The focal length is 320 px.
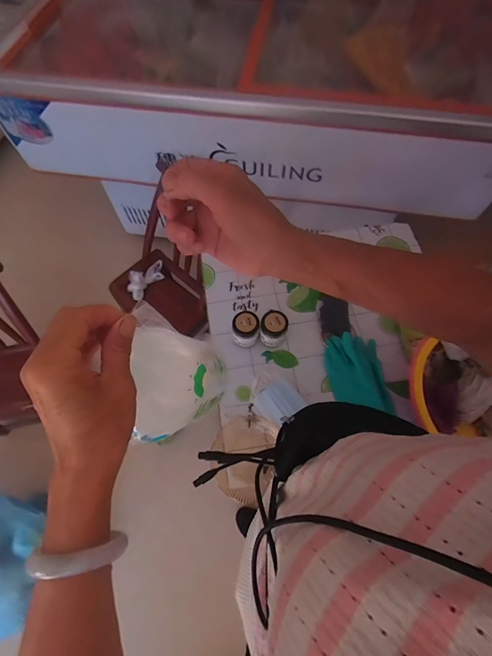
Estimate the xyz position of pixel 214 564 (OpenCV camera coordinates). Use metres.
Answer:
(-0.123, 0.914, 1.235)

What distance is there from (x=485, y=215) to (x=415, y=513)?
130.5 centimetres

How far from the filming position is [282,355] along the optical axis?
829 millimetres

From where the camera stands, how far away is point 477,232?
1.241 m

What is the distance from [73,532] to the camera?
199 millimetres

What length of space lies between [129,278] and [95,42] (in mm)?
960

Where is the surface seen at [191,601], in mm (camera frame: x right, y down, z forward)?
(-198, 985, 1154)

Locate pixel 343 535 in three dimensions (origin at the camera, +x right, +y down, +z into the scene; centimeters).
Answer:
(6.9, 14.8, 22.7)

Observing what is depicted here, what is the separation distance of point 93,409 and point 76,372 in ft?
0.088

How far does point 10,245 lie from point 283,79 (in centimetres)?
191.3

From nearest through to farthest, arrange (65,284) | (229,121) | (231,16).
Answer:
(229,121) → (231,16) → (65,284)

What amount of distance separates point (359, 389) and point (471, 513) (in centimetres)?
55.5

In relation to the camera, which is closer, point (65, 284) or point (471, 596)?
point (471, 596)

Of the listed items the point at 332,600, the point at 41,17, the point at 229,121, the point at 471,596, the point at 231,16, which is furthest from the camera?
the point at 231,16

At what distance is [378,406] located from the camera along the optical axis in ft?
2.329

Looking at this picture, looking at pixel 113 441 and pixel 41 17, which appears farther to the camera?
pixel 41 17

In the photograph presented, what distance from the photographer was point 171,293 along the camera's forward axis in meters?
1.227

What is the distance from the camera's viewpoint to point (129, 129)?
1101mm

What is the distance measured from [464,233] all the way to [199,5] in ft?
4.816

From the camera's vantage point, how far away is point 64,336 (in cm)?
20.8

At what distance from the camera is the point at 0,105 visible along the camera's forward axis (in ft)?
3.590

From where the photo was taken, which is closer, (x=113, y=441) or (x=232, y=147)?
(x=113, y=441)

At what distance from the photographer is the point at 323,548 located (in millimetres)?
226
